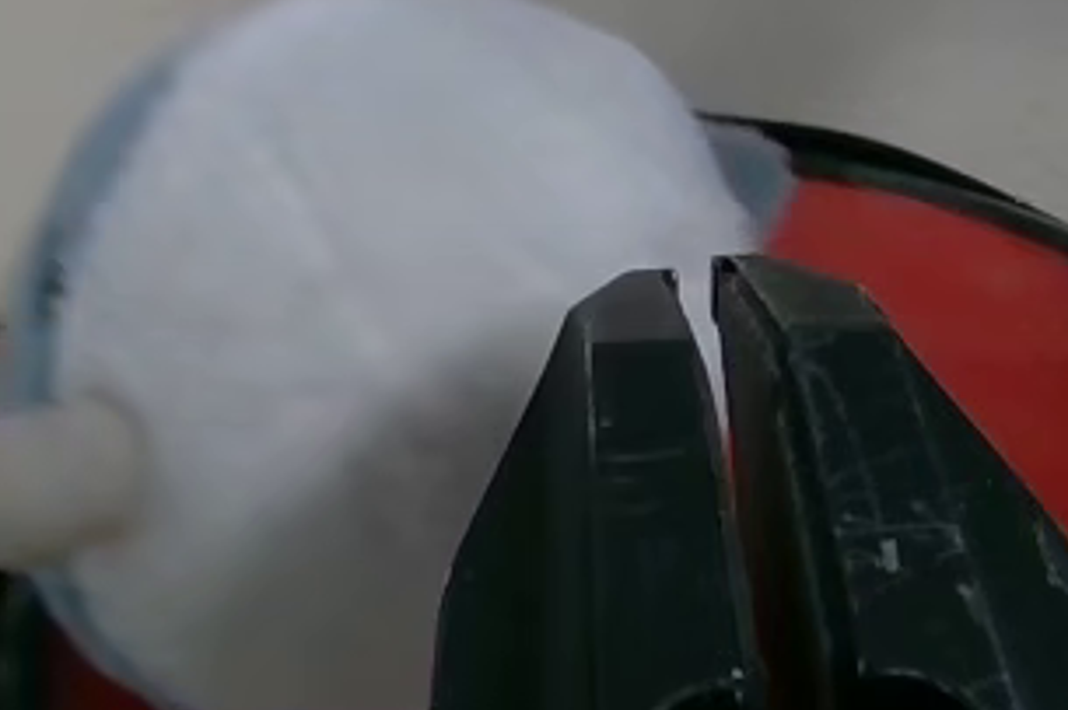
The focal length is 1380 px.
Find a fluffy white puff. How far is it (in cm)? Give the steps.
Pixel: (369, 197)
Edge pixels: (103, 658), (576, 21)
Apparent size = √((576 − 103)² + (658 − 21)²) = 793 px
Actual size ≈ 7.5 cm
Depth = focal length × actual size ÷ apparent size = 1380 × 7.5 ÷ 793 = 13.1 cm
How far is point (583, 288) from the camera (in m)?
0.12
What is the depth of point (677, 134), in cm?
14.1
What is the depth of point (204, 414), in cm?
11.4
